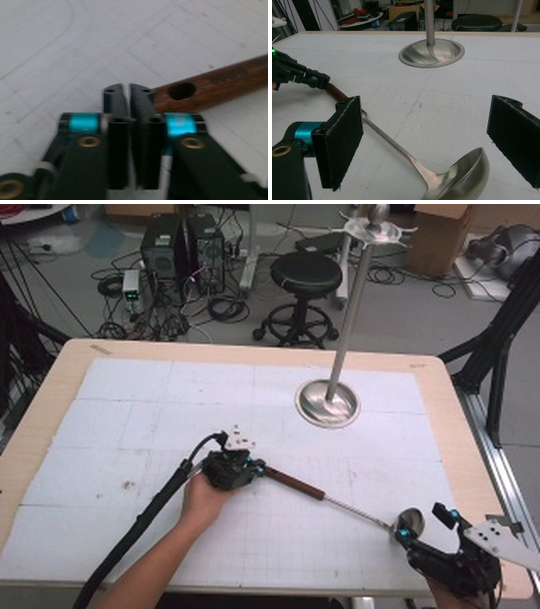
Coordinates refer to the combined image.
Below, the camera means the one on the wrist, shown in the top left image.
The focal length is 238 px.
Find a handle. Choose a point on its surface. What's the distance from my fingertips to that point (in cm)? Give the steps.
Where the fingertips would meet: at (124, 107), depth ≈ 11.2 cm
Handle: at (247, 76), depth ≈ 11.6 cm
Ahead = object depth - fingertip depth = 11.6 - 11.2 = 0.4 cm
Right of the fingertips ≈ 6.1 cm
Down from the fingertips ≈ -1.5 cm
Total distance = √(ahead² + right² + down²) = √(0.4² + 6.1² + (-1.5)²) = 6.3 cm
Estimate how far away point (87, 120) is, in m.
0.077
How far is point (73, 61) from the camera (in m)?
0.131
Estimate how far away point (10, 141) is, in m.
0.106
